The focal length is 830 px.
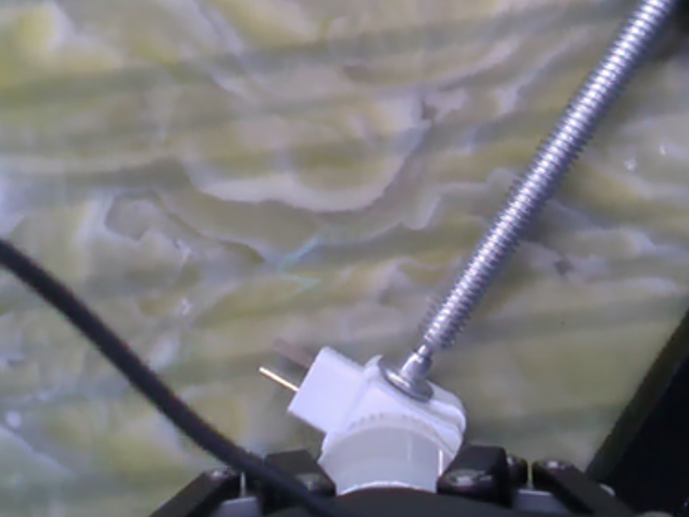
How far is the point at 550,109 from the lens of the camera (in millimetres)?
310

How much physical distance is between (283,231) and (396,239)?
0.045m

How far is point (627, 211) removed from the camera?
312 millimetres

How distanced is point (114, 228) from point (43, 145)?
42 millimetres

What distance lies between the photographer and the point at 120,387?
1.109 ft

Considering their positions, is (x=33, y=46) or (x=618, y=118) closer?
(x=618, y=118)

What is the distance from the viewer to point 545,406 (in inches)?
12.68

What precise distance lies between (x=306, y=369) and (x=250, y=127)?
97 millimetres

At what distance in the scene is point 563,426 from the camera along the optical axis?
32.2 centimetres

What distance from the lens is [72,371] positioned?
340 millimetres

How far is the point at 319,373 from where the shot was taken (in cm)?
31.3

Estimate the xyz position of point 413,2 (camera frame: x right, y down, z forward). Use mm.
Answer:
(26, -97, 312)

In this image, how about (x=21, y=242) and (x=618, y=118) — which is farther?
(x=21, y=242)

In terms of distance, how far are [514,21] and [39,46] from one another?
7.22 inches

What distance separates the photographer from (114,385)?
338 millimetres

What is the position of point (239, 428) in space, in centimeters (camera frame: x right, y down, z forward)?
(-4.1, 6.7, 33.5)

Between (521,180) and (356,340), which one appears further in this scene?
(356,340)
